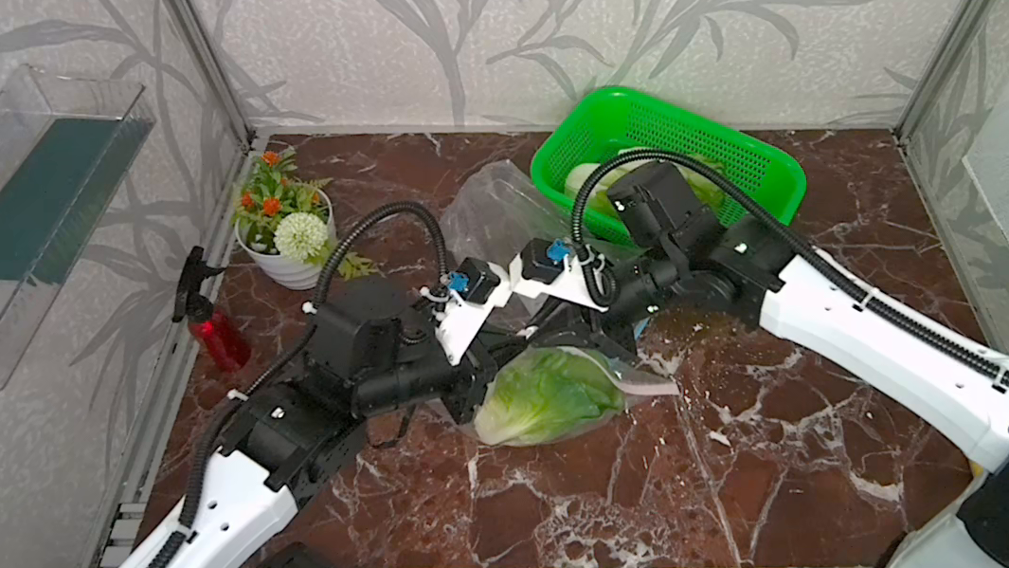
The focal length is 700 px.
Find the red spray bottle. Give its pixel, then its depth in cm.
(227, 348), 91.6 cm
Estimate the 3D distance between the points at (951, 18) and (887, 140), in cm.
22.6
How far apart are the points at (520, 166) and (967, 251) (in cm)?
72.6
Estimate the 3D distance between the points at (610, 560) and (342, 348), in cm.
46.3
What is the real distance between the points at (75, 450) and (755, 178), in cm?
100.1
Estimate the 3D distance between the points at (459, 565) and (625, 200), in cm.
48.9
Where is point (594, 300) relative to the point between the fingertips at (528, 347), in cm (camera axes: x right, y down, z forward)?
6.1, -6.2, -9.2
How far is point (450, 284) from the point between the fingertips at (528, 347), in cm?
15.1
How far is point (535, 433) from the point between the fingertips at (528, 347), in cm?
15.2
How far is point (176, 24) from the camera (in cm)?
105.0
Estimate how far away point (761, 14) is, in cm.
109.8
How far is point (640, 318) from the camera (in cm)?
64.6
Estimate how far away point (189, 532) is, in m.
0.465
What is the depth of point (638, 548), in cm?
80.6
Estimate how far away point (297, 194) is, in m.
0.951
